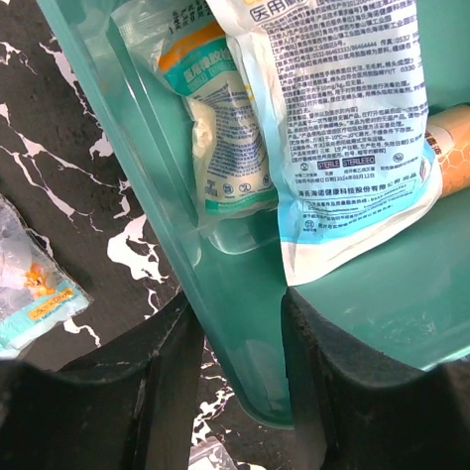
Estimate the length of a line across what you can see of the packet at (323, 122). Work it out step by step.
Actual size ≈ 5.9 cm
Opposite edges: (265, 139), (424, 94)
Apparent size = √((424 − 265)² + (139 − 94)²) = 165 px
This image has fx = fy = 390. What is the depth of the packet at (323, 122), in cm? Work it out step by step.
Depth = focal length × actual size ÷ apparent size = 390 × 5.9 ÷ 165 = 13.9 cm
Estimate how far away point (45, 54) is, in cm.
17.7
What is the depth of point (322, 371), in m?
0.069
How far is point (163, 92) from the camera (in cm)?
18.3
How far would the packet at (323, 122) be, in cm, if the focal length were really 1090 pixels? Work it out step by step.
Depth = focal length × actual size ÷ apparent size = 1090 × 5.9 ÷ 165 = 39.0 cm
